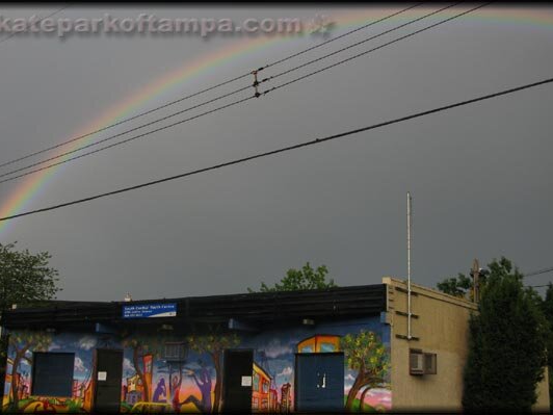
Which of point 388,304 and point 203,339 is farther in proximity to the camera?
point 203,339

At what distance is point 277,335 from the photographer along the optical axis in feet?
70.3

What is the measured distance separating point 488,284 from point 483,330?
1.86 m

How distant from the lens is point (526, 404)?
20754mm

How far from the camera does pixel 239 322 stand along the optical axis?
21642 mm

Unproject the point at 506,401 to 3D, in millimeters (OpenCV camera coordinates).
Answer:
(6927, 5850, 20849)

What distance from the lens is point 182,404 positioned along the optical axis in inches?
900

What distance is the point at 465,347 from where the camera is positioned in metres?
23.2

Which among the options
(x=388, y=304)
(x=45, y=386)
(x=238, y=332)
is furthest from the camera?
(x=45, y=386)

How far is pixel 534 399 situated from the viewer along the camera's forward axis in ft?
68.7

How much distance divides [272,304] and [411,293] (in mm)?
4114

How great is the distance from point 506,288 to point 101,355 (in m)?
14.4

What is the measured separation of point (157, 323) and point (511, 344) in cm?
1151

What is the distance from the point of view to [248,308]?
2128 cm

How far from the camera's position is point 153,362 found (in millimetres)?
23928

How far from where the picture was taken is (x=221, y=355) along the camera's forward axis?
22.5 meters

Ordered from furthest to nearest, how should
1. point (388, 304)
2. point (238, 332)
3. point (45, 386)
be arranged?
point (45, 386) → point (238, 332) → point (388, 304)

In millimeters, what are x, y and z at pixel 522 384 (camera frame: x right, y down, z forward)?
(7374, 5302, 20785)

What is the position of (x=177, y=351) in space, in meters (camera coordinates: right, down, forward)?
(-3.34, 4.83, 23.35)

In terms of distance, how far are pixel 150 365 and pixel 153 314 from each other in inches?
80.5

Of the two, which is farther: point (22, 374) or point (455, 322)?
point (22, 374)

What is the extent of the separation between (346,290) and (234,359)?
496cm

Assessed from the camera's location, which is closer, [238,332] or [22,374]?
[238,332]
